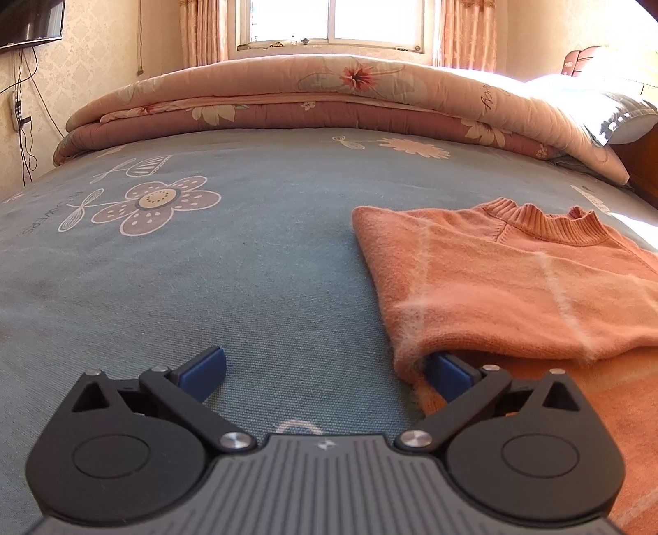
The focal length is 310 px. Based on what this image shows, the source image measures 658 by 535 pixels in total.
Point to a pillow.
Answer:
(617, 119)

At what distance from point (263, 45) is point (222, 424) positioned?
2.570m

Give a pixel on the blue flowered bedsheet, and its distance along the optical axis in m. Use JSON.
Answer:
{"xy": [246, 255], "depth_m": 0.232}

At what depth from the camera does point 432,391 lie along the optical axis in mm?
129

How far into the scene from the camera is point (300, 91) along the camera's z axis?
673 mm

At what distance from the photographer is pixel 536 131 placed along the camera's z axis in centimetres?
61.8

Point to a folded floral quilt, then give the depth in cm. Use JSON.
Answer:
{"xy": [329, 98], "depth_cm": 67.8}

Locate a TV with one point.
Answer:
(29, 18)

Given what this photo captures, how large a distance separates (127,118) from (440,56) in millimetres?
1973

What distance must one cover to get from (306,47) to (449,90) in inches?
70.23

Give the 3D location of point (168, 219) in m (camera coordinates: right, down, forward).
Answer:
(-0.164, -0.061, 0.287)

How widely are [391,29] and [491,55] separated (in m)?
0.782

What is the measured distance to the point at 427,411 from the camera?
0.407 feet

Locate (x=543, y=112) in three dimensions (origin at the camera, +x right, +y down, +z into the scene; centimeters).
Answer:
(58.9, -44.9, 58.3)

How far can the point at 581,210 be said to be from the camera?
0.303 m

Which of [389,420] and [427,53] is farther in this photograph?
[427,53]

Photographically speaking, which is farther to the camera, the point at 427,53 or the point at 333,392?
the point at 427,53

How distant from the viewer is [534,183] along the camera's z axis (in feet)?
1.460

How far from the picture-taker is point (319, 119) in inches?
27.76

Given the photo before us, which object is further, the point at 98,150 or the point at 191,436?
the point at 98,150

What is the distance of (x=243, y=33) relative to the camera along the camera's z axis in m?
1.775

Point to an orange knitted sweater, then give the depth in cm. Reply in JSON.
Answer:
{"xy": [513, 288], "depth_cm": 18.7}
